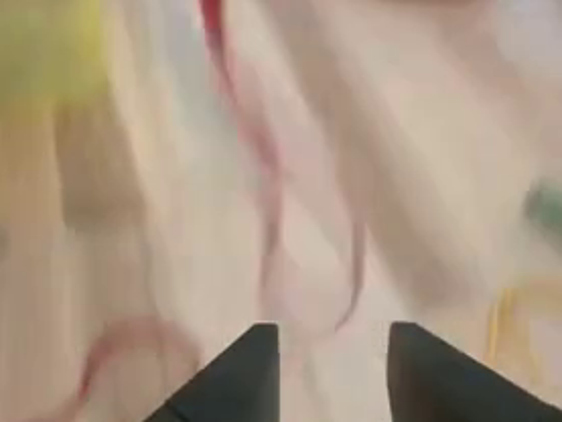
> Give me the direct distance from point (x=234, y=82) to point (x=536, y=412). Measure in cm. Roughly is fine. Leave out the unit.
32
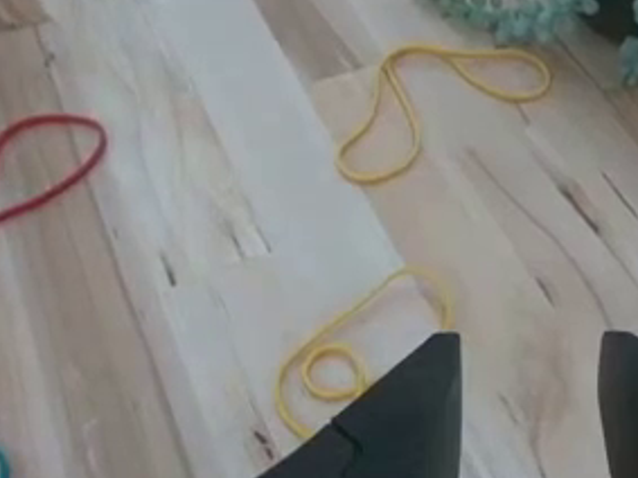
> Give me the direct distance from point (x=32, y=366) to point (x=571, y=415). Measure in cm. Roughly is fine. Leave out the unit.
19
